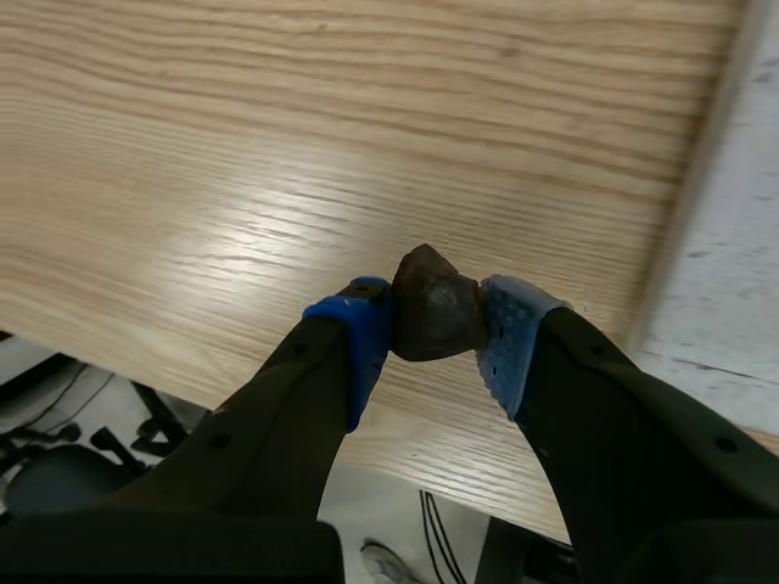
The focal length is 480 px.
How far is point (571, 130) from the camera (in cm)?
10.4
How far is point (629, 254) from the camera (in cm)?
11.2
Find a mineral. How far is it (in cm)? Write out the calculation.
Location: (429, 304)
Edge pixels: (439, 253), (439, 359)
Size in the image = 359 − 253 = 106 px
True size ≈ 2.9 cm
Distance = focal length × true size ÷ size in the image = 480 × 2.9 ÷ 106 = 13.1 cm
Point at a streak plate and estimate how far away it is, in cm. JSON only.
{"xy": [729, 232], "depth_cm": 8.8}
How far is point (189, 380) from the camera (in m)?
0.200
